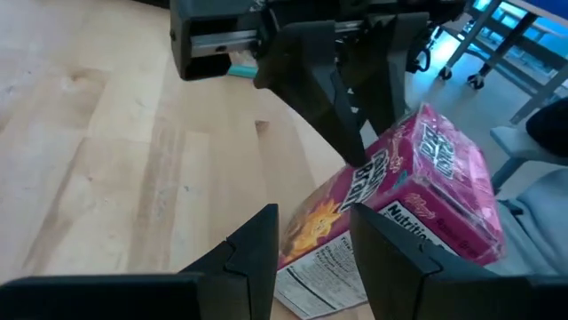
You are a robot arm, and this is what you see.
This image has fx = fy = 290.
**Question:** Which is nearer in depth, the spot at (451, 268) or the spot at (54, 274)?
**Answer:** spot at (451, 268)

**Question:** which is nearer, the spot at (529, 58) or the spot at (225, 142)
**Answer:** spot at (225, 142)

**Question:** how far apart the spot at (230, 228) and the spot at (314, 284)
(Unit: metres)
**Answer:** 0.08

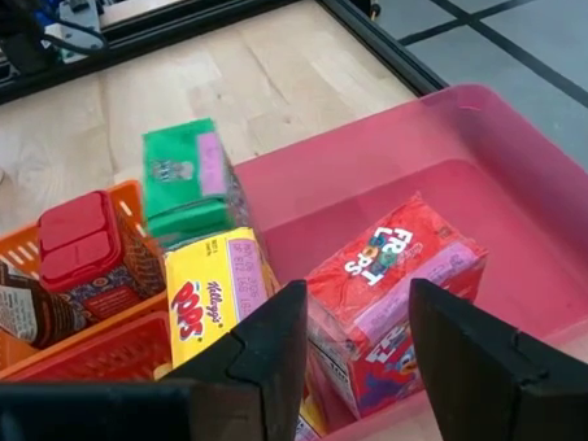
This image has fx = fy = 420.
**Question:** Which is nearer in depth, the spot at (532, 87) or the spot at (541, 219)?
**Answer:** spot at (541, 219)

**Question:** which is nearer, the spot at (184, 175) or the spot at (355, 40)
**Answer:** spot at (184, 175)

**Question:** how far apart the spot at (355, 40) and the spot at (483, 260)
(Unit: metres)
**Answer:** 0.39

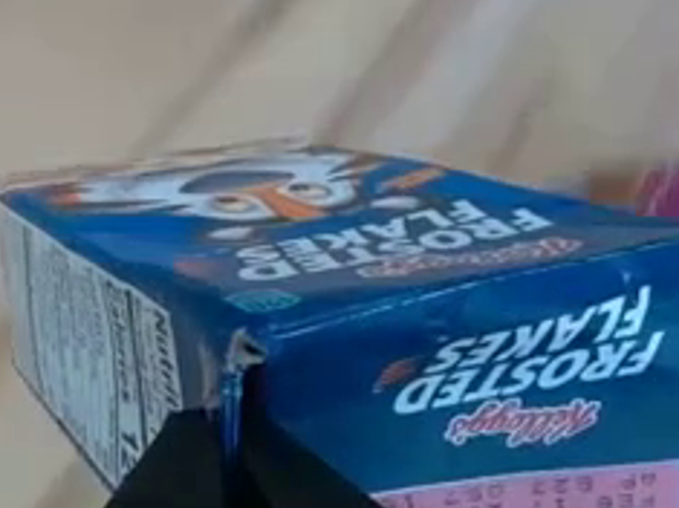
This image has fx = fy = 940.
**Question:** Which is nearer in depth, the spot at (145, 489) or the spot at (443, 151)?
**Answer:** spot at (145, 489)

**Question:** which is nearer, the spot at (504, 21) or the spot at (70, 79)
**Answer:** spot at (70, 79)

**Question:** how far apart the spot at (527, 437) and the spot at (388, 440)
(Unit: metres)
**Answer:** 0.02

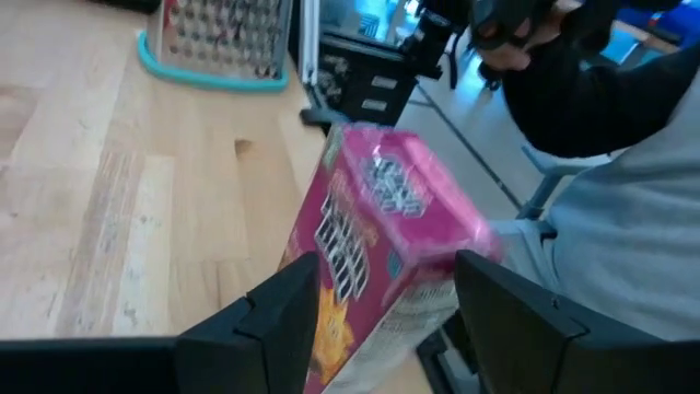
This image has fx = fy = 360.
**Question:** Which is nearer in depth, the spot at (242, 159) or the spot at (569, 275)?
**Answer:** spot at (242, 159)

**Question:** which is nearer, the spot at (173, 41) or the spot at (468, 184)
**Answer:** spot at (173, 41)

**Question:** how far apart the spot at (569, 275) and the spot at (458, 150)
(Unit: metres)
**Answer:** 1.95

